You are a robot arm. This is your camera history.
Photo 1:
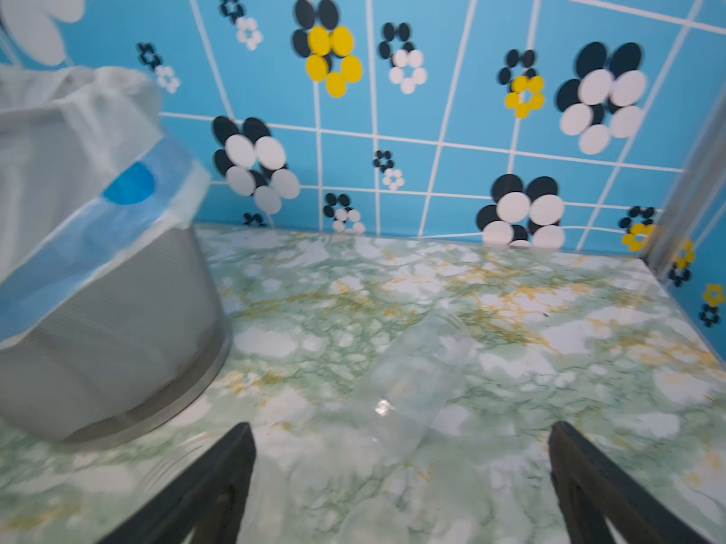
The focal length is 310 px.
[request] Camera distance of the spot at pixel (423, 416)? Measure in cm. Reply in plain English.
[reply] Its depth is about 31.5cm.
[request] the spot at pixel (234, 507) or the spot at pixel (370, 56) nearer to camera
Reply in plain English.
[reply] The spot at pixel (234, 507), I think.
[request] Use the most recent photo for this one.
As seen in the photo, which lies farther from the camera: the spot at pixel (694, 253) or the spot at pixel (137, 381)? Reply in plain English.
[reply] I'd go with the spot at pixel (694, 253).
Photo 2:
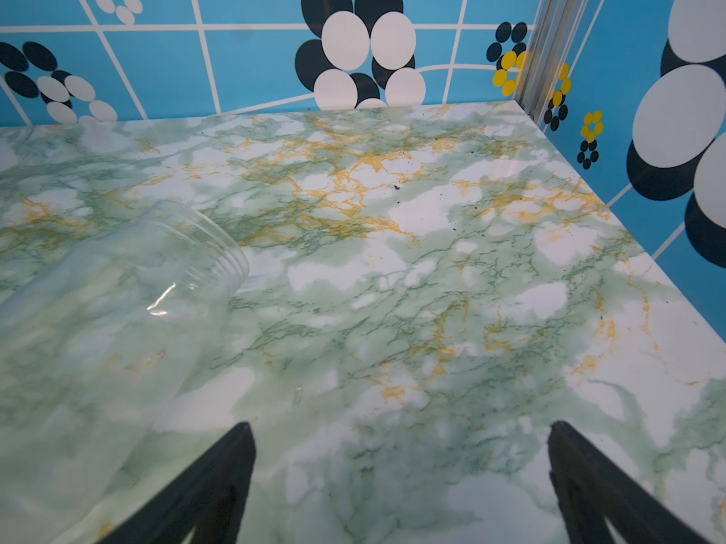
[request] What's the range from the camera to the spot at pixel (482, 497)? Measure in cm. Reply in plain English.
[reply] About 14.4cm.
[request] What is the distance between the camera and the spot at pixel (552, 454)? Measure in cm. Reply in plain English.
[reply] 8.8cm.
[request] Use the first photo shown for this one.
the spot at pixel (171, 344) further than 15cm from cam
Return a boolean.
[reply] True
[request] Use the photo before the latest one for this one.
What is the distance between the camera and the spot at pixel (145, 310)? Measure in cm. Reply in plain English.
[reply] The depth is 27.6cm.
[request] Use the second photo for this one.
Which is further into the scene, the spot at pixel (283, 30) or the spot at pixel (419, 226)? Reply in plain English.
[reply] It would be the spot at pixel (283, 30).
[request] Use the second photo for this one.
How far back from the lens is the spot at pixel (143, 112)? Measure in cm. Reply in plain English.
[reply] It's about 39.1cm away.
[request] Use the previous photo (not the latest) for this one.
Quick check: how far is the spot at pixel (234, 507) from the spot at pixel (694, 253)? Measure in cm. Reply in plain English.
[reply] Around 67.4cm, point to point.
